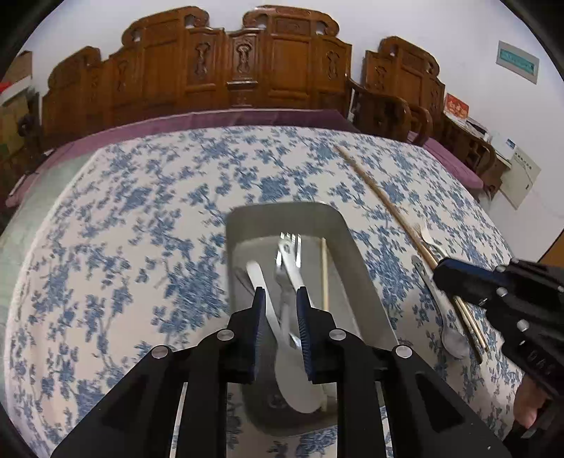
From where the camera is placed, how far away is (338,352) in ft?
0.235

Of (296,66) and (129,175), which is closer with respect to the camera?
(129,175)

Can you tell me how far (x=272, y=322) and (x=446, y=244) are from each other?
31.9 centimetres

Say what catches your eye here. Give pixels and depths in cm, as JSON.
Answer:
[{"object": "white spoon", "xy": [279, 338], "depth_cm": 18.5}, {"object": "pale chopstick", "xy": [324, 271], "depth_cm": 23.7}, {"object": "metal tray", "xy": [356, 254], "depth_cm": 20.0}, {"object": "metal fork", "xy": [282, 280], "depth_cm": 22.6}]

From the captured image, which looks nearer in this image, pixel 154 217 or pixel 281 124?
pixel 154 217

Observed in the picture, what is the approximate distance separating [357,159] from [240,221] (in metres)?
0.340

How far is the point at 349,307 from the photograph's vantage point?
0.702 ft

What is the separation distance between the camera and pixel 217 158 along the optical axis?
1.262 feet

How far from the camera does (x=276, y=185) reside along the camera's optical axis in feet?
1.114

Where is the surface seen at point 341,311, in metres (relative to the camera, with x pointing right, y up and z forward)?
(0.062, -0.074, 0.211)

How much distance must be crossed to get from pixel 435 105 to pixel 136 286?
1.819m

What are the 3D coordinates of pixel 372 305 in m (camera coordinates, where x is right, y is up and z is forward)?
(0.081, -0.059, 0.175)

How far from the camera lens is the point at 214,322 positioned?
19.1 centimetres

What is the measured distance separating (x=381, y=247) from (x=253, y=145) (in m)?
0.330

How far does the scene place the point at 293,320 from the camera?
0.651 ft

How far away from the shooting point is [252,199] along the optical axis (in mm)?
310

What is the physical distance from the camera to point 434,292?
0.744 feet

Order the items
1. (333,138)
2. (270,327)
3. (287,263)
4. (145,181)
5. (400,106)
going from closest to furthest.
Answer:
(270,327), (287,263), (145,181), (333,138), (400,106)
